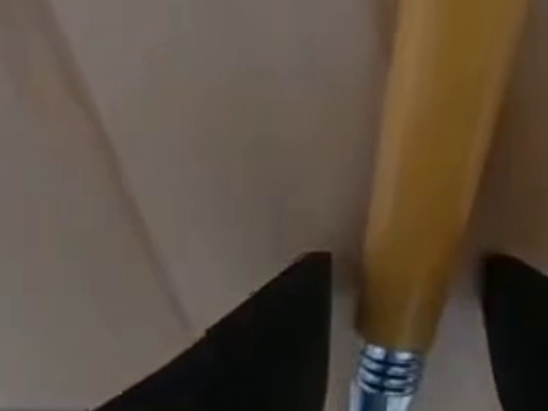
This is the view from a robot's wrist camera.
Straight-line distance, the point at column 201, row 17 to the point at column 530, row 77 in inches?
1.9
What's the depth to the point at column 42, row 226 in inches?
4.5
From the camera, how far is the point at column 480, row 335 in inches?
4.3
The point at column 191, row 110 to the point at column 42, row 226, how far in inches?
1.3
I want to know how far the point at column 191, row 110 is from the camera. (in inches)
4.1
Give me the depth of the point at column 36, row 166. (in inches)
4.4
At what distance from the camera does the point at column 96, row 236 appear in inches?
4.5
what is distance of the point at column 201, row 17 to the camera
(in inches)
3.9
